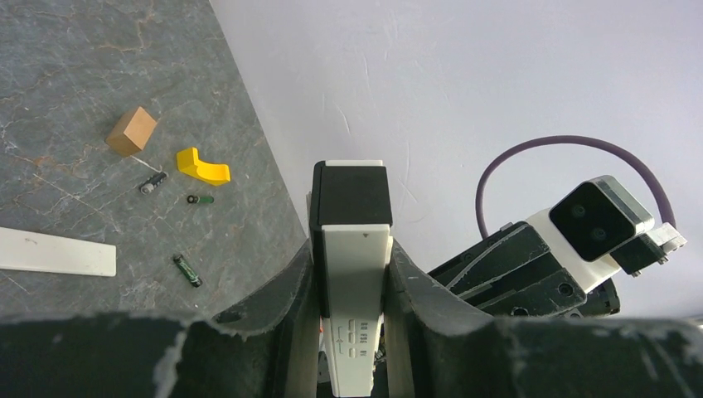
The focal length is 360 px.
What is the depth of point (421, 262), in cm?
81.8
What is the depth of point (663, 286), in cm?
76.6
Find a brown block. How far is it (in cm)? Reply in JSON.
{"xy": [133, 130], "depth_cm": 36.1}
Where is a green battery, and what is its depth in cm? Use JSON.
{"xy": [179, 259], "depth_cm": 39.5}
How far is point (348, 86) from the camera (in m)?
0.745
